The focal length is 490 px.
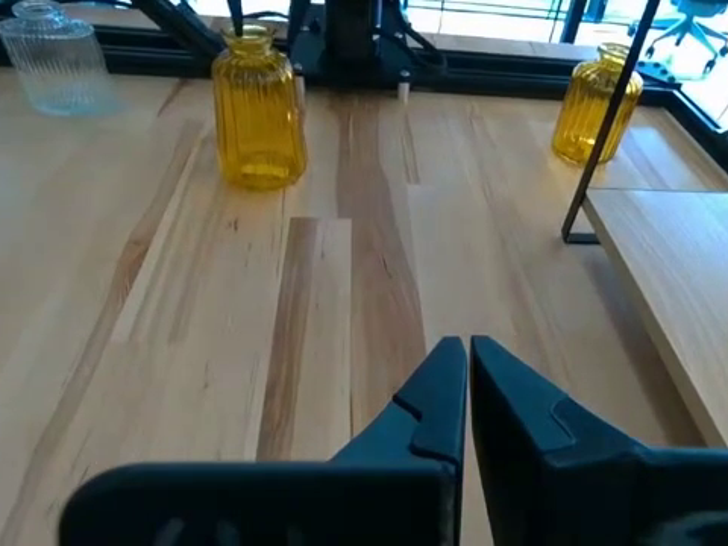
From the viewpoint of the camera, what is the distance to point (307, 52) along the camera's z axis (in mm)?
518

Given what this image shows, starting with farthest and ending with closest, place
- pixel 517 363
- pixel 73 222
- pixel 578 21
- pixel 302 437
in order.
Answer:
pixel 578 21 → pixel 73 222 → pixel 302 437 → pixel 517 363

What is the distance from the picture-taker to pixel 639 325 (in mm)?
302

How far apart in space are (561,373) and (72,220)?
33.5 cm

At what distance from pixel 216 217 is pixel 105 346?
11.9 cm

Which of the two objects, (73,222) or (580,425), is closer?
(580,425)

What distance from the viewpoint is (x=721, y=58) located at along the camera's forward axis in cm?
290.6

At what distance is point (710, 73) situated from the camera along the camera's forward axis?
2.839 m

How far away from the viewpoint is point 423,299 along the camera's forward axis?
314mm

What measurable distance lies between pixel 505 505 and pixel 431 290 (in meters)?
0.250

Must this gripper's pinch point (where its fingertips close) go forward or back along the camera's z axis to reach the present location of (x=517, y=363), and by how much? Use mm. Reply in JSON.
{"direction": "back", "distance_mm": 21}

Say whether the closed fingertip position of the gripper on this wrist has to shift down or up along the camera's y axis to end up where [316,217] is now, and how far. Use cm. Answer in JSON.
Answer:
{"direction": "up", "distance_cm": 5.9}

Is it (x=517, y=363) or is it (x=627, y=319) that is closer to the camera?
(x=517, y=363)

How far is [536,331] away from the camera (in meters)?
0.297

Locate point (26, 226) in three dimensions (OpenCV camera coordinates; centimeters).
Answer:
(-22.1, -3.0, 35.0)

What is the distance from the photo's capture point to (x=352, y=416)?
0.255 meters

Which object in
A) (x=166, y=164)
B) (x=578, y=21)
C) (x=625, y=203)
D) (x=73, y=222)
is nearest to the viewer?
(x=625, y=203)

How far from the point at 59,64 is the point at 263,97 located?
0.644ft

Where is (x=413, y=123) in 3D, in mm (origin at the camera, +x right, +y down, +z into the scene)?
(49, -146, 478)

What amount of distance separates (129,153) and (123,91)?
0.374 feet

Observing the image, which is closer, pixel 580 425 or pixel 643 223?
pixel 580 425

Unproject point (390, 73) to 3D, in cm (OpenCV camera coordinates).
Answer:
(2.8, -20.6, 50.9)

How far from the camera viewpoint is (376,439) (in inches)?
2.48

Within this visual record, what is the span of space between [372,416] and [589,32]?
11.048 feet

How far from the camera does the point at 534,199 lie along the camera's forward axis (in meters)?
0.398

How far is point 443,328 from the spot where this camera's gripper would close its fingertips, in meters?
0.192

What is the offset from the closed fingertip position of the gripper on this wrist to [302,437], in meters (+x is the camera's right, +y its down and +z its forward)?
(-0.053, 0.062, 0.139)
